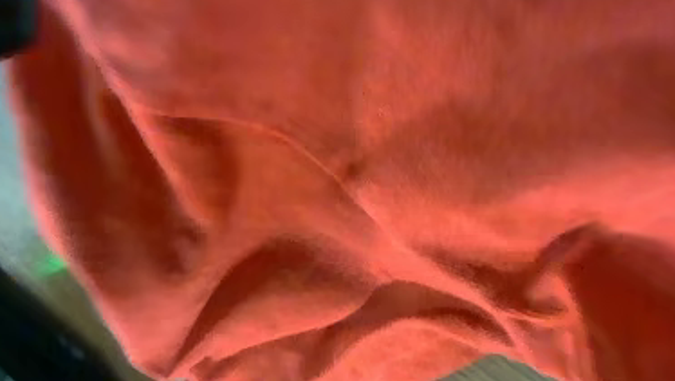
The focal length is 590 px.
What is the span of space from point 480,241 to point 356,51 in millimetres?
46

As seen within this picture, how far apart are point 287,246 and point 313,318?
0.064 feet

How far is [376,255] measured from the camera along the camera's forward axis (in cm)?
13.8

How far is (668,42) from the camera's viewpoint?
88 mm

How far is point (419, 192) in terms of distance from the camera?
4.70 inches

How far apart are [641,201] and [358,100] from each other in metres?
0.060

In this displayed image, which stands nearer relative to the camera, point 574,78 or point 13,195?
point 574,78

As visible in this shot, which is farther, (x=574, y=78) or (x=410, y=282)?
(x=410, y=282)

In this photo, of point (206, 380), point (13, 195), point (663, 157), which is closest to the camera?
point (663, 157)

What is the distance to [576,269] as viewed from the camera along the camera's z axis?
0.356 ft

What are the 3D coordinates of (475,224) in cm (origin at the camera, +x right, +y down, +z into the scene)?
(2.8, 0.7, 11.5)

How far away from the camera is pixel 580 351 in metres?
0.107

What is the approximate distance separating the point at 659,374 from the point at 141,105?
0.117m

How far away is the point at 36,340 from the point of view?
29.8cm

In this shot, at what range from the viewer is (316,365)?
0.493ft

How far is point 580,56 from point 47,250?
9.28 inches

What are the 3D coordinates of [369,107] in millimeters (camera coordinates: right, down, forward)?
(7, -17, 126)

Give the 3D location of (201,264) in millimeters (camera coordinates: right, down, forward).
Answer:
(-33, 18, 146)

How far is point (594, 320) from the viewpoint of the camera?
4.13 inches

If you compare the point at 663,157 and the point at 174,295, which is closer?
the point at 663,157

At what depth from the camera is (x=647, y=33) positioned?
0.089 meters

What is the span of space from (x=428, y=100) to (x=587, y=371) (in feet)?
0.198

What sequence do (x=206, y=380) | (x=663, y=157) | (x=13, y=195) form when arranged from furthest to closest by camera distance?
(x=13, y=195) > (x=206, y=380) > (x=663, y=157)
